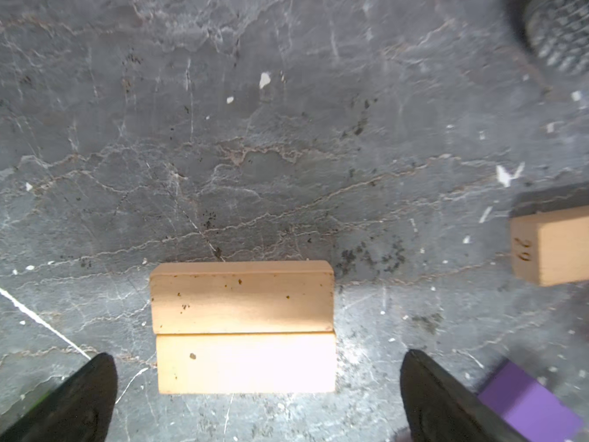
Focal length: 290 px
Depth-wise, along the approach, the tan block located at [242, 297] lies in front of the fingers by 3 centimetres.
